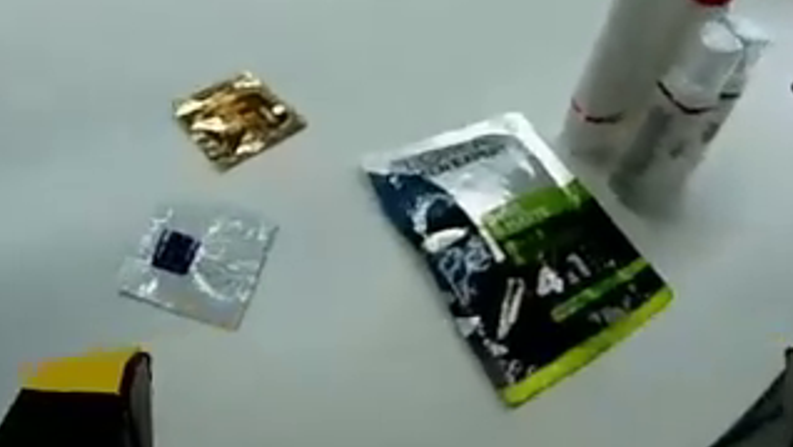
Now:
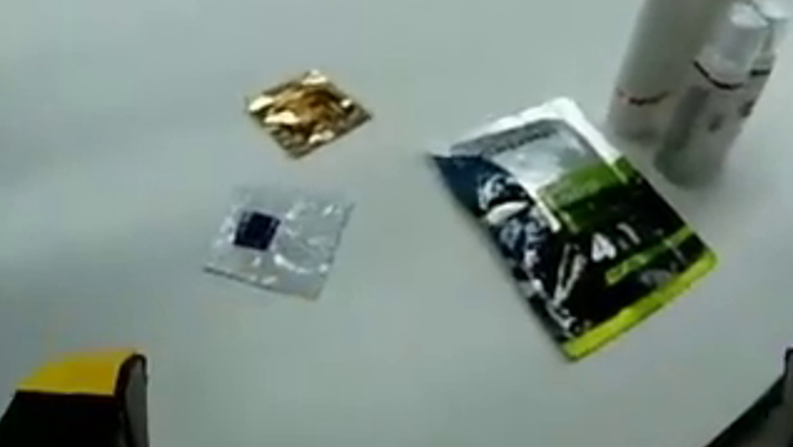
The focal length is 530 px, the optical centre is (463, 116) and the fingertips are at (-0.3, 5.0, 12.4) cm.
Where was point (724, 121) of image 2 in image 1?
[687, 146]
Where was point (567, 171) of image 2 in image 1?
[515, 194]
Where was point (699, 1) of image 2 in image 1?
[668, 16]
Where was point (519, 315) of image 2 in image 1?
[456, 355]
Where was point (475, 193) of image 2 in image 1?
[412, 216]
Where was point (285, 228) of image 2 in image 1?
[205, 250]
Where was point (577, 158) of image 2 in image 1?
[526, 180]
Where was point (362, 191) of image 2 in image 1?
[291, 209]
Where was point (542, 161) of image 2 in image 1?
[488, 182]
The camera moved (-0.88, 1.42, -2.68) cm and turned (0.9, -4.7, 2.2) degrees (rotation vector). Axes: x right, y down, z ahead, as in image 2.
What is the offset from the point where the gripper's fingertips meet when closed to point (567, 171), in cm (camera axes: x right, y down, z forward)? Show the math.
Same point in image 1: (515, 194)
Lens distortion: small
With the camera's turn undone = (515, 194) rotated by (-0.9, 4.7, -2.2) degrees = (563, 201)
Disparity in y = 201 - 171 = 30 px
Pixels from centre = 201 - 116 = 85 px
Depth = (focal length × move down - pixels from centre × move ahead) / disparity = (530 × 1.42 - 85 × (-2.68)) / 30 = (752.6 - (-227.8)) / 30 = 980.4 / 30 = 32.7 cm
Right of the camera = (x - centre x) × depth / focal length = (567 - 463) × 32.7 / 530 = 6.4 cm
Down from the camera = (y - centre y) × depth / focal length = (171 - 116) × 32.7 / 530 = 3.4 cm
From the fingertips = (right, down, depth) - fingertips = (6.4, 3.4, 32.7) - (-0.3, 5.0, 12.4) = (6.7, -1.6, 20.3) cm
Would closing now pinch that exact spot? no
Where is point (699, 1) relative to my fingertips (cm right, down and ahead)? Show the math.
Same point in image 1: (668, 16)
Lens distortion: too large to triangulate
Depth by eye ≈ 30.5 cm
Right of the camera ≈ 14.8 cm
Down from the camera ≈ -7.3 cm
From the fingertips = (right, down, depth) - fingertips = (14.8, -7.3, 30.5) - (-0.3, 5.0, 12.4) = (15.1, -12.3, 18.1) cm
Would closing now pinch that exact spot? no
